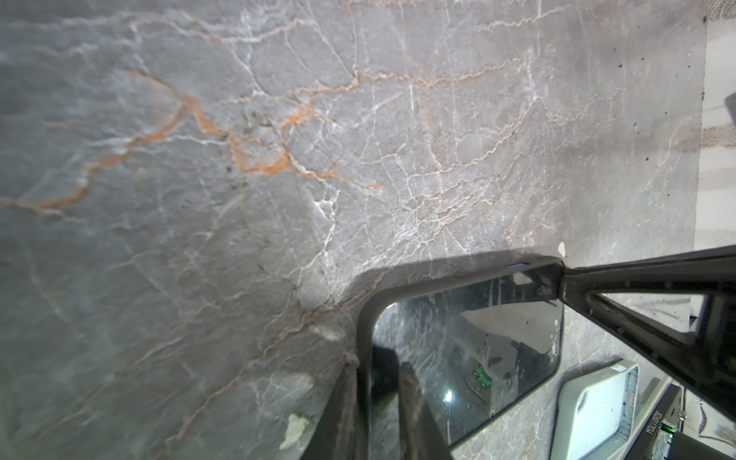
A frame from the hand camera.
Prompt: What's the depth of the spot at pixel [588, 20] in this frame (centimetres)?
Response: 18 cm

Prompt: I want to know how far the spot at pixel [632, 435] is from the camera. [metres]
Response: 0.29 m

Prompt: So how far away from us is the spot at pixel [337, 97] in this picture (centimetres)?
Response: 9 cm

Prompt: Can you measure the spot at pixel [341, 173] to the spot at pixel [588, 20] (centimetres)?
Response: 22 cm

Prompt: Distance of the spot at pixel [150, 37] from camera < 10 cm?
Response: Yep

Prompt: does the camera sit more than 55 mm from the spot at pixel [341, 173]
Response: Yep

